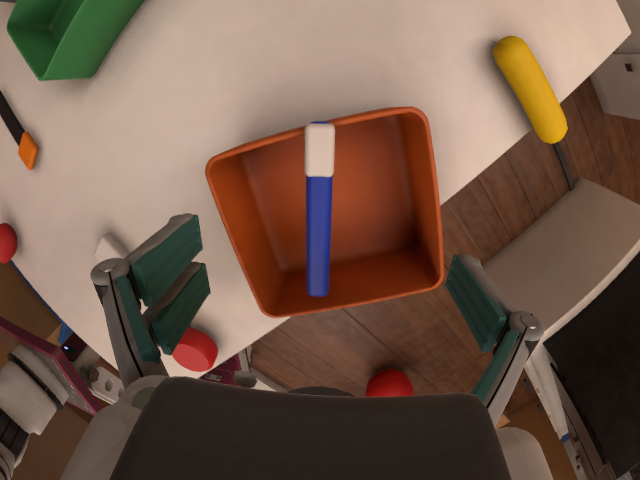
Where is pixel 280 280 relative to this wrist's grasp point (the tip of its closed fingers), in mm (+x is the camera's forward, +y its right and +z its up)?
(87, -34, -20)

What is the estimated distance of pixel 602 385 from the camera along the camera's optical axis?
1.381 feet

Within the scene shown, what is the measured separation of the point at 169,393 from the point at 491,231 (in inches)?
47.66

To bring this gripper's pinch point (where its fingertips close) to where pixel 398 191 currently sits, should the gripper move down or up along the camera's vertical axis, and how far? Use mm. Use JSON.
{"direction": "up", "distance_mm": 46}

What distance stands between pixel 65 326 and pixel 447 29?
66.35 inches

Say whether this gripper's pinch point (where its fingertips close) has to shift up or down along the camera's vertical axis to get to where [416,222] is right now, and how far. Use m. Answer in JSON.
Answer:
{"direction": "up", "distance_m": 0.024}

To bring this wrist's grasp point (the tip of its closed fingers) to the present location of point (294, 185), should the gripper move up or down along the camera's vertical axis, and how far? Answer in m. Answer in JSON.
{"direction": "up", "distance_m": 0.050}

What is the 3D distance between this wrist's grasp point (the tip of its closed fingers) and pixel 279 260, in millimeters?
103

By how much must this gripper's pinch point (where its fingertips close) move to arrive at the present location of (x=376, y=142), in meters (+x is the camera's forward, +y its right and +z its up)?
(0.053, 0.036, 0.078)

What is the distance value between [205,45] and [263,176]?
11.0cm

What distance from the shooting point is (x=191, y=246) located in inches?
4.70

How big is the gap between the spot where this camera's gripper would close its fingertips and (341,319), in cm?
114.3

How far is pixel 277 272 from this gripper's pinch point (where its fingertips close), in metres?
0.10

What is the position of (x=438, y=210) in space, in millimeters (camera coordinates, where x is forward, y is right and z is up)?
(146, 64, 16)

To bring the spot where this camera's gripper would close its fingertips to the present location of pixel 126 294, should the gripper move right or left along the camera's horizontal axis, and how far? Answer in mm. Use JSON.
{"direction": "left", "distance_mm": 58}

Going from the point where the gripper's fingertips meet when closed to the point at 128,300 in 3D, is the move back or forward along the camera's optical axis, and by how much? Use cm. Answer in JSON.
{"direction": "back", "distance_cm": 6.7}

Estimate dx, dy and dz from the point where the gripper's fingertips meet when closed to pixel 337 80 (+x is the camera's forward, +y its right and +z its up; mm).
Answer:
(39, 9, 118)

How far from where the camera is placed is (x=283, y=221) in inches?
8.45

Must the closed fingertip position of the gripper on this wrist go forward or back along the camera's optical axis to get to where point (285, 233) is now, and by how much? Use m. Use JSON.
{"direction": "forward", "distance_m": 0.087}

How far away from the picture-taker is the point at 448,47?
0.505 feet
